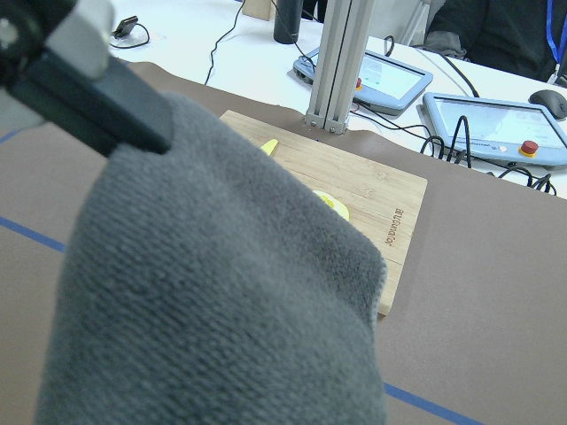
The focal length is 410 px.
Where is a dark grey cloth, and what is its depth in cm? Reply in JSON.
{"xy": [217, 297], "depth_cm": 11.9}
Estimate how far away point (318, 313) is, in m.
0.140
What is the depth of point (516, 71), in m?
1.308
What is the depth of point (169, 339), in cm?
11.2
